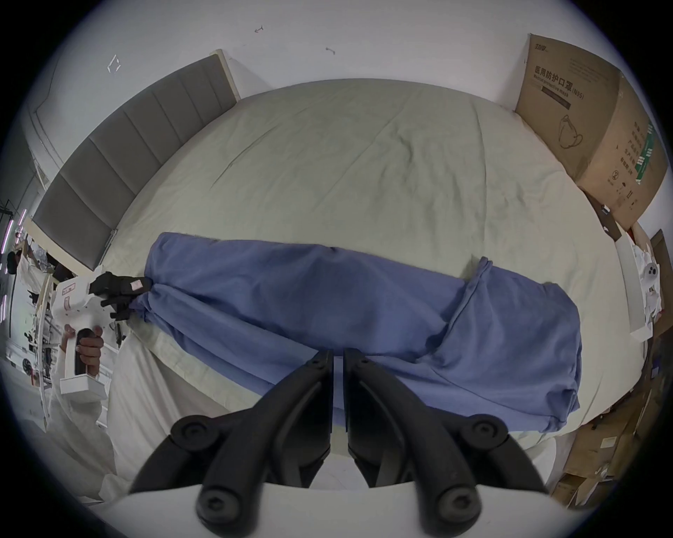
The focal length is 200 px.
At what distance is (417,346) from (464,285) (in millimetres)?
86

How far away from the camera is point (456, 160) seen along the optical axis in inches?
11.16

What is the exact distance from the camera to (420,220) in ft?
0.765

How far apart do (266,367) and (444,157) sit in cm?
41.3

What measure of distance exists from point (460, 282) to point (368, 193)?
16.8 cm

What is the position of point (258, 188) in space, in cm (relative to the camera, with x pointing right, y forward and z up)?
(-13.2, 30.2, 13.7)

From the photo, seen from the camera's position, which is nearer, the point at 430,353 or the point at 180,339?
the point at 430,353

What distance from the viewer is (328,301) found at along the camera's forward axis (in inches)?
7.74

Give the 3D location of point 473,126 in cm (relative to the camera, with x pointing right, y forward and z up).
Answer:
(36.2, 35.1, 37.7)

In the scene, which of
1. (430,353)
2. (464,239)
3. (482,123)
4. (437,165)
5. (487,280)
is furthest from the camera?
(482,123)

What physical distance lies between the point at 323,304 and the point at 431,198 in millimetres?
204

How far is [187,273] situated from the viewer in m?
0.236

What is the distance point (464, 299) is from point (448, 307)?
0.020 m

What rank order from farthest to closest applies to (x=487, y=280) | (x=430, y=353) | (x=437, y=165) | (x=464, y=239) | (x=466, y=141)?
(x=466, y=141) > (x=437, y=165) > (x=464, y=239) > (x=487, y=280) > (x=430, y=353)

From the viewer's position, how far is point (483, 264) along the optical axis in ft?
0.620

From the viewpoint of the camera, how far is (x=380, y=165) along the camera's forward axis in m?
0.289

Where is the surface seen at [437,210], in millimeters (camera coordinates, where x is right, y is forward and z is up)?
(135, 237, 79)

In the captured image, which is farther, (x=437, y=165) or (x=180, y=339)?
(x=437, y=165)

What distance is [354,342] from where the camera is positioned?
0.177m

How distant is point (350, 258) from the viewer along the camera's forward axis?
0.697 feet

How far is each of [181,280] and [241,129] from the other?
0.506m

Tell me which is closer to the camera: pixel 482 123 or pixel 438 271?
pixel 438 271

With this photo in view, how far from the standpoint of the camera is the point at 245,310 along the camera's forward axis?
206 millimetres
